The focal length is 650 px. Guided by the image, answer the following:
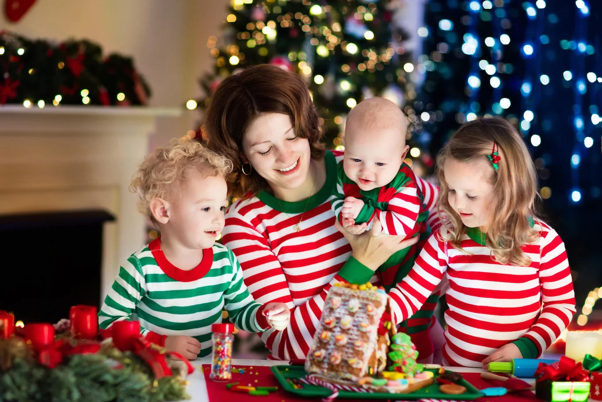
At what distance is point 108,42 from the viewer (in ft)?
13.7

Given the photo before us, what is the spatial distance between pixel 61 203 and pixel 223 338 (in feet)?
7.78

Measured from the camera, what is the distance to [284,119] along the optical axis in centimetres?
178

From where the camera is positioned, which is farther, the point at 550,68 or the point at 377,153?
the point at 550,68

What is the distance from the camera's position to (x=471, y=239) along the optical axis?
5.50ft

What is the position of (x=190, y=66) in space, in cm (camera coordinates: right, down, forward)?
(-83, -101, 490)

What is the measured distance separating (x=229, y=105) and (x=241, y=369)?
74 cm

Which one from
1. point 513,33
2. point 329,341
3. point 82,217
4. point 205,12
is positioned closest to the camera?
point 329,341

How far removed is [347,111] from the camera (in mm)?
3445

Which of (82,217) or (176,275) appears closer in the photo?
(176,275)

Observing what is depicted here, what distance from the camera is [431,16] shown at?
436 cm

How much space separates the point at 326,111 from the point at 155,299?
6.49ft

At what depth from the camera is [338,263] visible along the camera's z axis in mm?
1878

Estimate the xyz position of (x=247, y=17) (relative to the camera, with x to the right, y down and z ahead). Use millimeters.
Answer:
(-285, -971, 3461)

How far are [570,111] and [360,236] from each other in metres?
2.64

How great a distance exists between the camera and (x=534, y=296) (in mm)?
1661

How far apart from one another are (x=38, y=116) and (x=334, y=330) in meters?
2.43

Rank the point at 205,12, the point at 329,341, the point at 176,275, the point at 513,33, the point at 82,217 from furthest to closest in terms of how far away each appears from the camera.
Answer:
the point at 205,12, the point at 513,33, the point at 82,217, the point at 176,275, the point at 329,341

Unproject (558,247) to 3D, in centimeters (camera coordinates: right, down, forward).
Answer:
(65, 12, 165)

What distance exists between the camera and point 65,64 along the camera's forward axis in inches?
129

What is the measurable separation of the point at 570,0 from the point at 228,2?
7.55 feet

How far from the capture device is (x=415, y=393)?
132 cm

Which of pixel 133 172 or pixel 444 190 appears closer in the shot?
pixel 444 190
